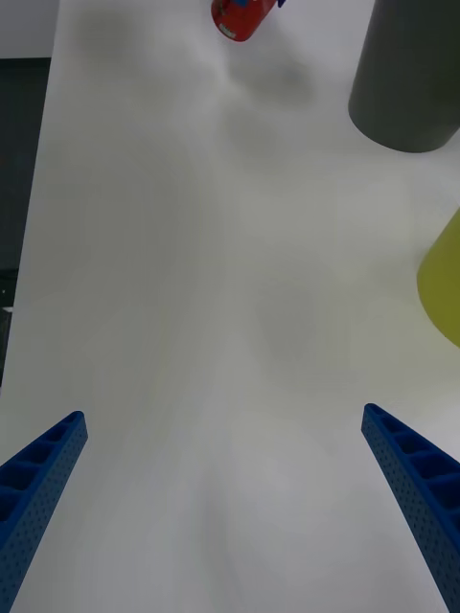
**is the spot at column 178, row 79 more distant from the lens than the can at column 239, row 16
Reply YES or NO.**
YES

**Tell me the distance from the camera to the spot at column 424, row 95. Use a full sentence.**
The camera is separated from the spot at column 424, row 95 by 17.6 inches.

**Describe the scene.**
Two blue gripper fingers reach in from the bottom corners over a mostly empty white surface. A dark gray round object and a yellow-green one are partly visible on the right, and a small red object with some blue is at the top. A dark area shows past the surface's left edge.

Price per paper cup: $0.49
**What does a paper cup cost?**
$0.49 per cup

**How much distance separates the camera from the spot at column 15, row 381? Use a full sentence.**
Seen from the camera, the spot at column 15, row 381 lies at a depth of 12.7 inches.

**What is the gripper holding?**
The gripper isn't holding anything.

**What distance separates the spot at column 241, row 563 from the camera? Use a full sentence.**
The spot at column 241, row 563 sits 11.2 inches from the camera.

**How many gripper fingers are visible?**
Two gripper fingers are visible.

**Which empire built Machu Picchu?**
The Inca Empire

